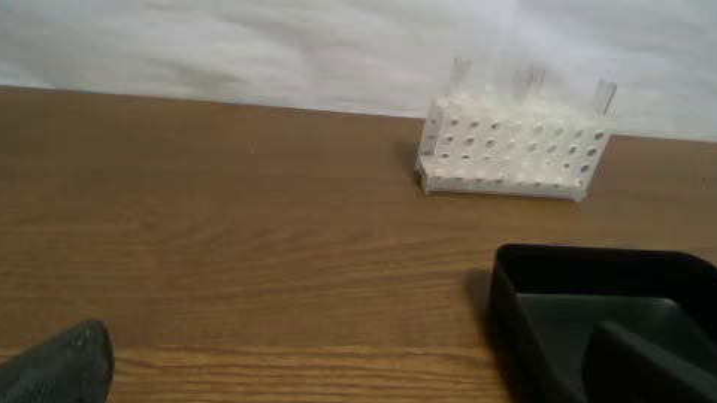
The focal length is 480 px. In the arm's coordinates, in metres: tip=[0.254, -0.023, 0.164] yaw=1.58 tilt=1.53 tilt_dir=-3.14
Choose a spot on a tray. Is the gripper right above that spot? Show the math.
Tray: at (655, 329)
Where the gripper would land: below the picture
Offset right in the picture ≈ 0.253 m
Offset up in the picture ≈ 0.199 m
Picture right, in the arm's axes = (cos(yaw), sin(yaw)) = (cos(1.58), sin(1.58)) = (-0.009, 1.000)
Picture up, in the arm's axes = (-sin(yaw), cos(yaw)) = (-1.000, -0.009)
Move = offset right × picture right + offset up × picture up = 0.253 × (-0.009, 1.000) + 0.199 × (-1.000, -0.009) = (-0.201, 0.251) m
Goal = tip + move = (0.254, -0.023) + (-0.201, 0.251) = (0.053, 0.228) m
Length of the move = √((-0.201)² + 0.251²) = 0.322 m
Lined up (within 0.02 m)? 0.322 ≥ 0.02, so no
